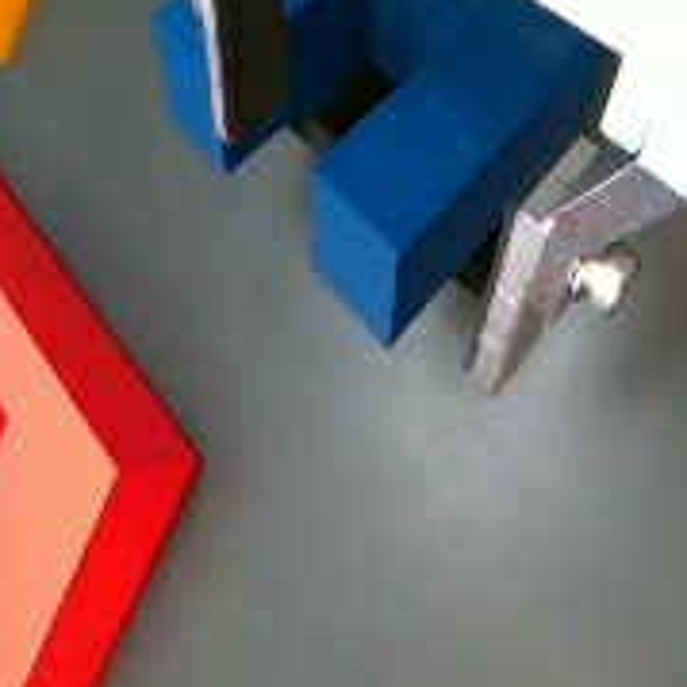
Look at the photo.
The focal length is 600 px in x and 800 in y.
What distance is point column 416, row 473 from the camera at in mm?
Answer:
234
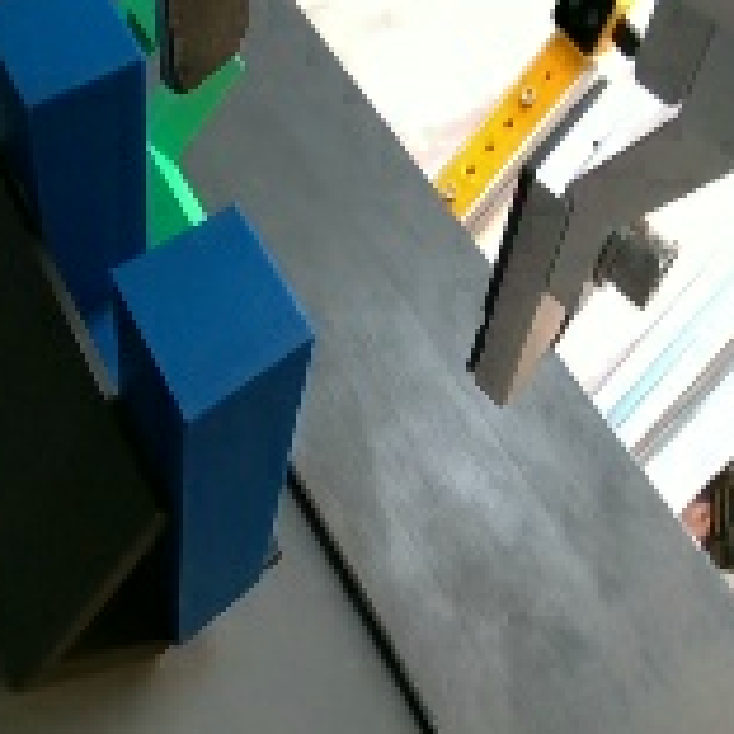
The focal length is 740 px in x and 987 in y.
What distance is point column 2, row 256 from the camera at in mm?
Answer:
177
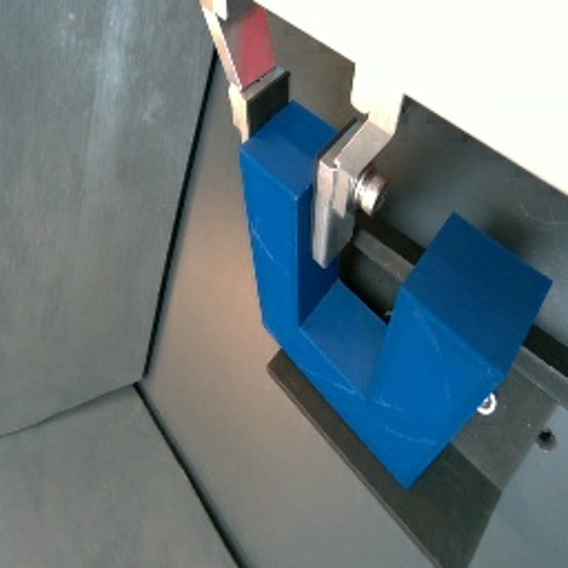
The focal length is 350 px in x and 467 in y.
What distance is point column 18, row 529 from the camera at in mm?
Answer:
321
